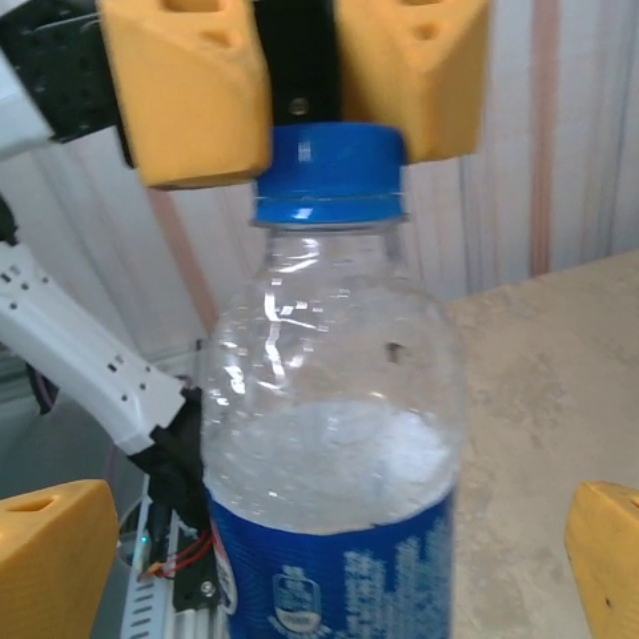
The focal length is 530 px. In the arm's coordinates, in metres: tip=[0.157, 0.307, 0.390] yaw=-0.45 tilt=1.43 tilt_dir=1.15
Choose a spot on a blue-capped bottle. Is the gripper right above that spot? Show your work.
Blue-capped bottle: at (334, 380)
Where the gripper would land: (343, 517)
Offset right in the image ≈ 0.001 m
Offset up in the image ≈ 0.019 m
Image right, in the arm's axes = (cos(yaw), sin(yaw)) = (cos(-0.45), sin(-0.45)) = (0.900, -0.435)
Image up, in the arm's axes = (-sin(yaw), cos(yaw)) = (0.435, 0.900)
Move = offset right · image right + offset up · image up = 0.001 · (0.900, -0.435) + 0.019 · (0.435, 0.900) = (0.009, 0.017) m
Goal = tip + move = (0.157, 0.307) + (0.009, 0.017) = (0.166, 0.324) m
Length of the move = √(0.009² + 0.017²) = 0.019 m
Lined up (within 0.02 m)? 0.019 < 0.02, so yes
